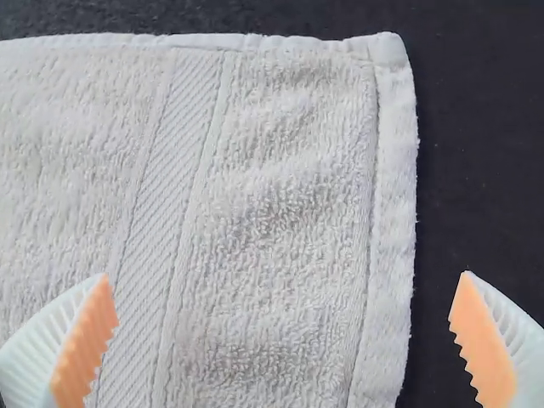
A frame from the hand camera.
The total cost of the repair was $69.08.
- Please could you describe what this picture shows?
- A pale towel with a woven band near its end lies on a dark surface, with two ridged orange-and-white gripper fingers at the lower edges of the view.
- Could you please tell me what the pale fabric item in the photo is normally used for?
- It is normally used for drying skin, hair or wet things.
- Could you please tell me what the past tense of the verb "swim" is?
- The past tense of "swim" is "swam".
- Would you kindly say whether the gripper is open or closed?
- It is open.
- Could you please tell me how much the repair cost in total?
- The repair cost $69.08 in total.
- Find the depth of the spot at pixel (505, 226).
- 145 mm
